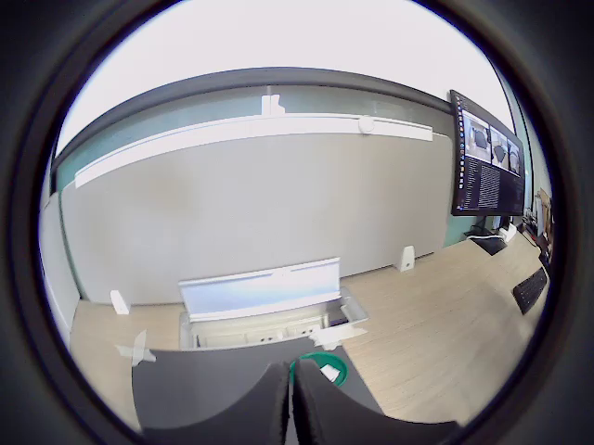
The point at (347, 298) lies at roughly 50 centimetres from the camera.
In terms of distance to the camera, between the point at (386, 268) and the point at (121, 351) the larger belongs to the point at (386, 268).
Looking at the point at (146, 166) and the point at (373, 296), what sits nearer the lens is the point at (146, 166).
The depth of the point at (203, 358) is 35 centimetres.
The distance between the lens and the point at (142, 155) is 33 centimetres.
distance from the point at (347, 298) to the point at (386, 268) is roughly 15 centimetres
